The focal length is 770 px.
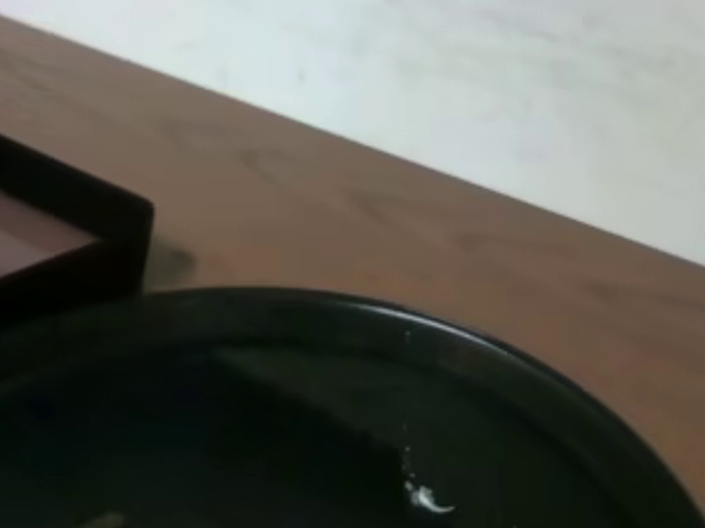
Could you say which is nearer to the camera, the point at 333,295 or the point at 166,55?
the point at 333,295

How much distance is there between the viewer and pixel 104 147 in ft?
2.051

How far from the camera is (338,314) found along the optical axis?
0.408m

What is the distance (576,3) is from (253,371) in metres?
0.375

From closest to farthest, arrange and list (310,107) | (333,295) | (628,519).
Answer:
(628,519), (333,295), (310,107)

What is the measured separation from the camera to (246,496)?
0.324 metres

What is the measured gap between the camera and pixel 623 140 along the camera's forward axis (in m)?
0.583

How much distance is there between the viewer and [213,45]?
747 millimetres

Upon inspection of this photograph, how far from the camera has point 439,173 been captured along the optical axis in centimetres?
67.5

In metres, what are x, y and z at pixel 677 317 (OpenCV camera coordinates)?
(0.228, 0.037, 0.506)

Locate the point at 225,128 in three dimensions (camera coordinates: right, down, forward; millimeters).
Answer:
(-105, -117, 697)

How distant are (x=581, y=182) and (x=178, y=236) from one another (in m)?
0.316

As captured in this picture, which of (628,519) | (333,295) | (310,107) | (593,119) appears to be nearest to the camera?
(628,519)

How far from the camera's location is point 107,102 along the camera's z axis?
0.706 metres

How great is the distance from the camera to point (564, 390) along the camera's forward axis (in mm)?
380

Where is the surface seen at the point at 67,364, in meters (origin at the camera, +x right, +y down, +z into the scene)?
(-0.123, 0.045, 0.367)

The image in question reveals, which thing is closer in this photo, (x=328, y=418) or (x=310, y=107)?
(x=328, y=418)

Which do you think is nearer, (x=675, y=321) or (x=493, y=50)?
(x=675, y=321)

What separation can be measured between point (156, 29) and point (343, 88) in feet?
0.667

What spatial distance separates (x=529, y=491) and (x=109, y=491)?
17.4 centimetres

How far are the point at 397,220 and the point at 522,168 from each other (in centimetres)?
13.0

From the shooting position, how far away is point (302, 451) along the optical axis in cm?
34.6

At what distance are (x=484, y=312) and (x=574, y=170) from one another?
0.198 metres
